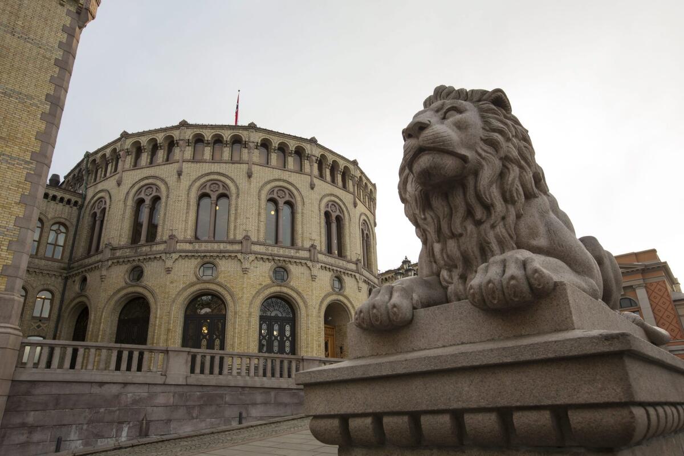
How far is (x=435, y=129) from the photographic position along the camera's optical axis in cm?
259

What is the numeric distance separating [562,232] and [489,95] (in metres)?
1.03

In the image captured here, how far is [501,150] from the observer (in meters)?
2.64

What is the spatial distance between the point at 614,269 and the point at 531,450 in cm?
225

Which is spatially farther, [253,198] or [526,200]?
[253,198]

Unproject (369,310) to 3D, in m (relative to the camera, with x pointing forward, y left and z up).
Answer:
(2.53, -0.17, -0.51)

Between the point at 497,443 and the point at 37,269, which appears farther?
the point at 37,269

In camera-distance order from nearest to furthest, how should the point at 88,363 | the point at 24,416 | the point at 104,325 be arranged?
1. the point at 24,416
2. the point at 88,363
3. the point at 104,325

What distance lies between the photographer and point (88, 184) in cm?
2642

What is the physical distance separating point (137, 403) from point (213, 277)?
10.5m

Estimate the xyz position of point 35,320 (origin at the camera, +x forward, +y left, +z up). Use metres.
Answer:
(21.84, 16.10, -4.87)

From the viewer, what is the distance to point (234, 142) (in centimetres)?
2494

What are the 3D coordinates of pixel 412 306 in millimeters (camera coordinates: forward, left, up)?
(2555, -436, -485)

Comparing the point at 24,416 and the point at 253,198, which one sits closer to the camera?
the point at 24,416

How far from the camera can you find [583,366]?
170 centimetres

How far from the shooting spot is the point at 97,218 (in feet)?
80.0

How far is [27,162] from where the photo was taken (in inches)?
424

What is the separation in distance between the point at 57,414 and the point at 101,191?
723 inches

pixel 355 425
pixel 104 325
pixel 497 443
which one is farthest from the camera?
pixel 104 325

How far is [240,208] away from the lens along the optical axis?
904 inches

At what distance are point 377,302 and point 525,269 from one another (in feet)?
2.86

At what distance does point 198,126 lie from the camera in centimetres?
2455

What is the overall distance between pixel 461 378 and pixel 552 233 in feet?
3.85
